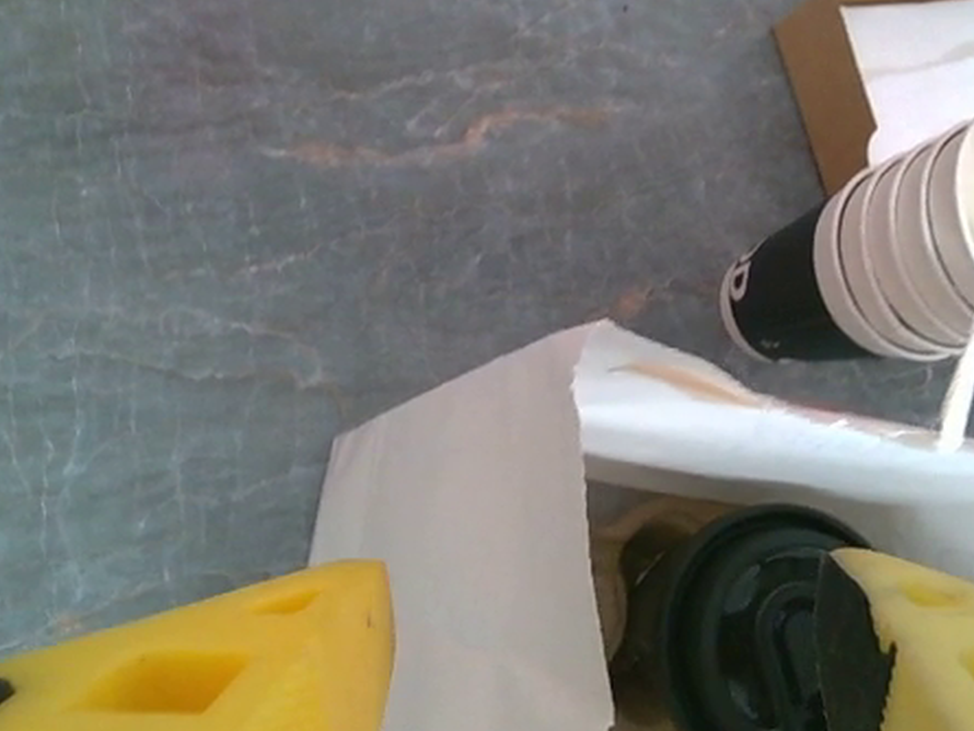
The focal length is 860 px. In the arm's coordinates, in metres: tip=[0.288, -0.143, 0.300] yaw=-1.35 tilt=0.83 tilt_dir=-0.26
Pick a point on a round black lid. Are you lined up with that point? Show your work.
Round black lid: pixel (738, 640)
Going straight down, the gripper lands at: (284, 537)
Gap right in the image ≈ 0.121 m
Gap up in the image ≈ -0.030 m
Image right, in the arm's axes = (cos(yaw), sin(yaw)) = (cos(-1.35), sin(-1.35)) = (0.219, -0.976)
Image up, in the arm's axes = (-sin(yaw), cos(yaw)) = (0.976, 0.219)
Move = gap right × image right + gap up × image up = 0.121 × (0.219, -0.976) + (-0.030) × (0.976, 0.219) = (-0.003, -0.125) m
Goal = tip + move = (0.288, -0.143) + (-0.003, -0.125) = (0.285, -0.268) m
Distance to move = √((-0.003)² + (-0.125)²) = 0.125 m
Lined up (within 0.02 m)? 0.125 ≥ 0.02, so no
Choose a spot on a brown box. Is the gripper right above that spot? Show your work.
Brown box: pixel (810, 36)
Going straight down, the gripper lands at: (284, 537)
Gap right in the image ≈ 0.257 m
Gap up in the image ≈ 0.268 m
Image right, in the arm's axes = (cos(yaw), sin(yaw)) = (cos(-1.35), sin(-1.35)) = (0.219, -0.976)
Image up, in the arm's axes = (-sin(yaw), cos(yaw)) = (0.976, 0.219)
Move = gap right × image right + gap up × image up = 0.257 × (0.219, -0.976) + 0.268 × (0.976, 0.219) = (0.318, -0.192) m
Goal = tip + move = (0.288, -0.143) + (0.318, -0.192) = (0.606, -0.335) m
Distance to move = √(0.318² + (-0.192)²) = 0.371 m
Lined up (within 0.02 m)? 0.371 ≥ 0.02, so no
